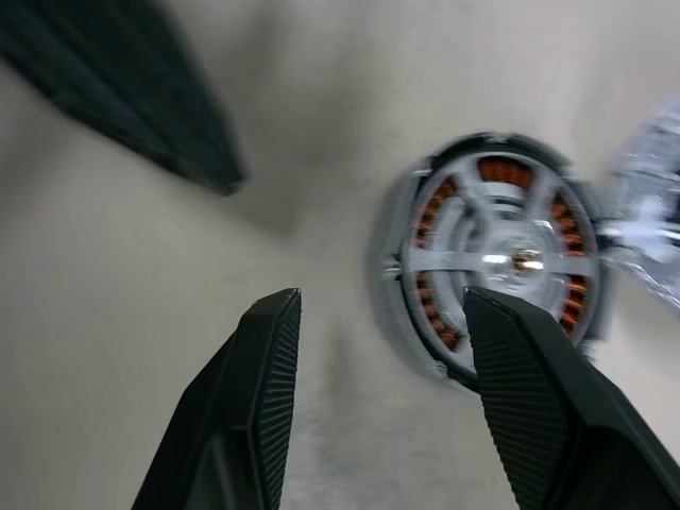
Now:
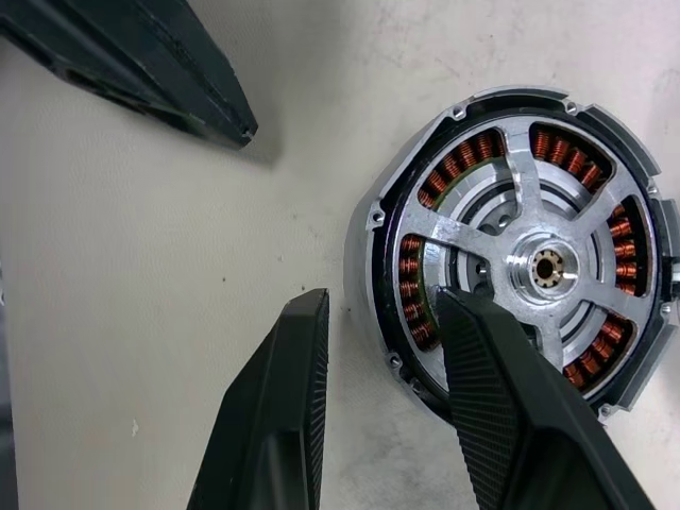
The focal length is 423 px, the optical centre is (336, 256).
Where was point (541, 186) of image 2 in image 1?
[496, 201]
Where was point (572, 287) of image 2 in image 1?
[541, 268]
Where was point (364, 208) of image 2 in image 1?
[377, 262]
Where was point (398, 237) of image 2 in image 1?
[412, 277]
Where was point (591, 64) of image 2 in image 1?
[493, 83]
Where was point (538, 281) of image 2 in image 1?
[517, 273]
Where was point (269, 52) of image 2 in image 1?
[257, 163]
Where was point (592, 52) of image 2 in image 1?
[491, 73]
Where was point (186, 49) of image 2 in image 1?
moved
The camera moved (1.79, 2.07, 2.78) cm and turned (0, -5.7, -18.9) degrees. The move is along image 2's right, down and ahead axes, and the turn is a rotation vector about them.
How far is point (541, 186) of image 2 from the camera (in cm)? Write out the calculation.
In image 1: (496, 201)
Lens distortion: small
With the camera's turn undone = (496, 201) rotated by (0, 5.7, 18.9) degrees = (555, 263)
Shift in y = 263 - 186 = 77 px
Pixels from centre = 263 - 256 = 7 px
Depth = (focal length × move down - pixels from centre × move ahead) / shift = (423 × 2.07 - 7 × 2.78) / 77 = (875.61 - 19.46) / 77 = 856.15 / 77 = 11.1 cm
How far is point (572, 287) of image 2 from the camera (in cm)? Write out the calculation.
In image 1: (541, 268)
Lens distortion: small
With the camera's turn undone = (541, 268) rotated by (0, 5.7, 18.9) degrees = (579, 345)
Shift in y = 345 - 287 = 58 px
Pixels from centre = 345 - 256 = 89 px
Depth = (focal length × move down - pixels from centre × move ahead) / shift = (423 × 2.07 - 89 × 2.78) / 58 = (875.61 - 247.42) / 58 = 628.19 / 58 = 10.8 cm
